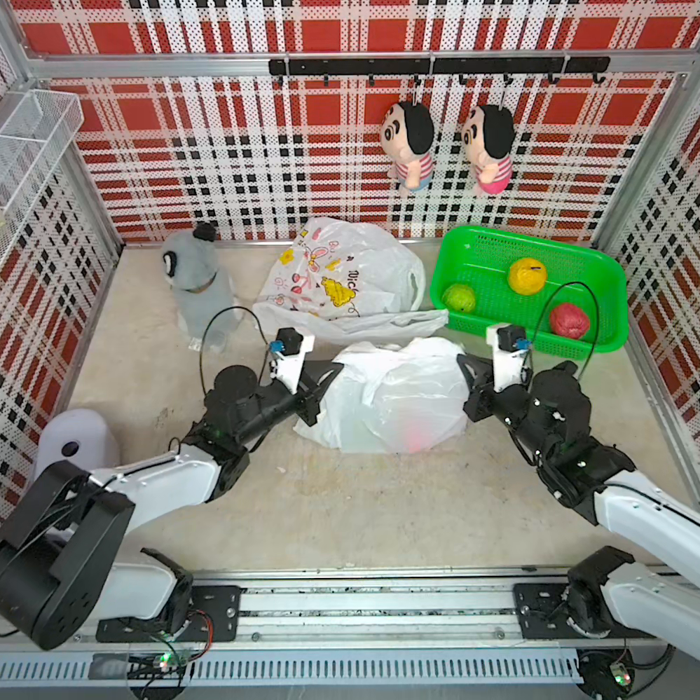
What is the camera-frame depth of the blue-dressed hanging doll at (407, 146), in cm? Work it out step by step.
True size ≈ 16.0 cm
Edges: (407, 102), (407, 190)
Size in pixels = 190 − 102 = 88 px
Focal length ≈ 510 px
Distance from the camera = focal length × true size ÷ size in pixels = 510 × 16.0 ÷ 88 = 92.7 cm
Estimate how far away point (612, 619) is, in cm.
63.6
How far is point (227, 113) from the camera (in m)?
1.016
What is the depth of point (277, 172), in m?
1.131
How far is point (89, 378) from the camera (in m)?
1.023
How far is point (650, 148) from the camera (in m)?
1.041
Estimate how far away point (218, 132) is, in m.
1.049
